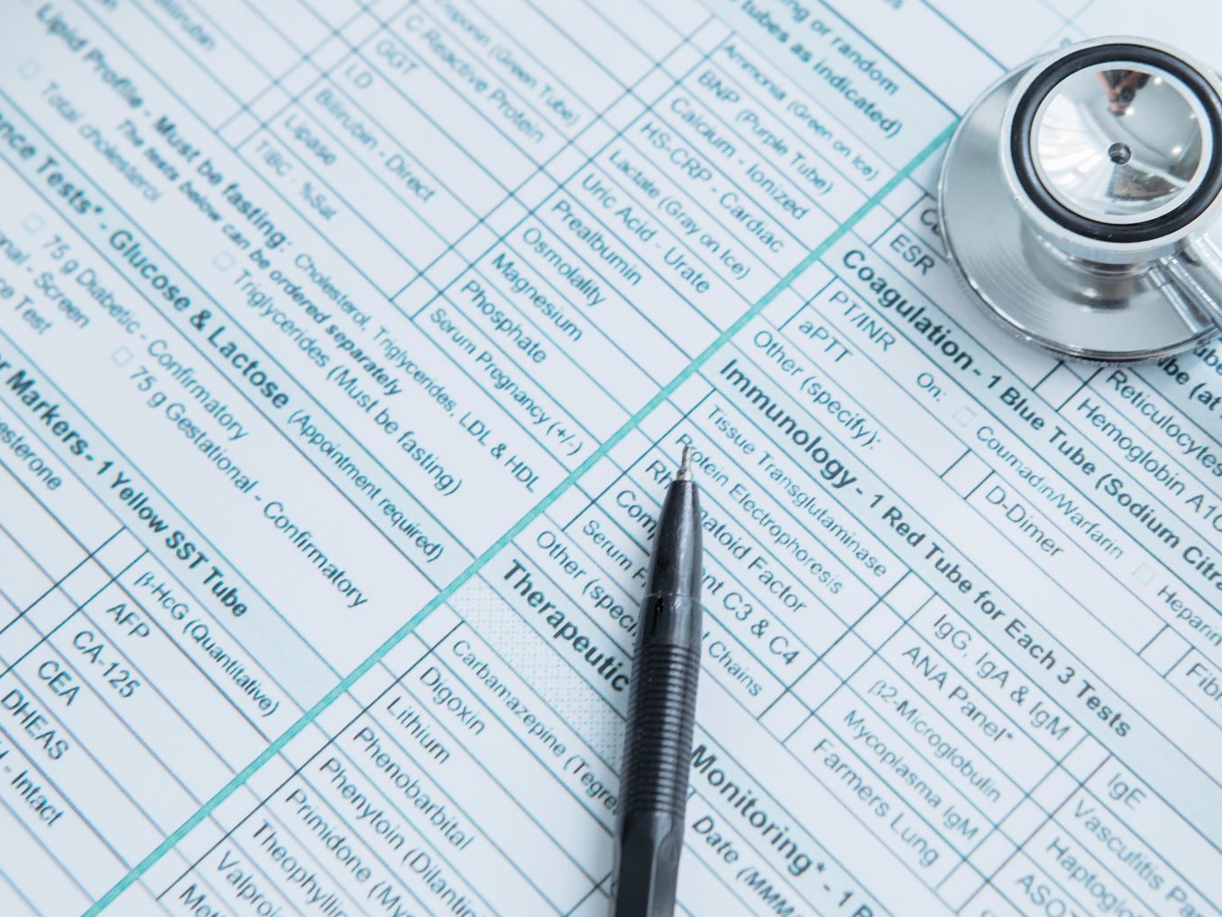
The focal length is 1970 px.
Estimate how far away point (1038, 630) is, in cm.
24.1
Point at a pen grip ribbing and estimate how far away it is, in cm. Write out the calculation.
Location: (660, 737)
Endpoints: (650, 811), (697, 605)
Size in pixels = sqrt((697 - 650)**2 + (811 - 605)**2) = 211 px
Physical size ~ 2.5 cm
Depth = focal length * physical size / size in pixels = 1970 * 2.5 / 211 = 23.3 cm
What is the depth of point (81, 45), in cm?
27.5
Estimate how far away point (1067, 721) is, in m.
0.237
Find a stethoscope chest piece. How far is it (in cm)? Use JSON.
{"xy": [1108, 198], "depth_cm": 24.3}
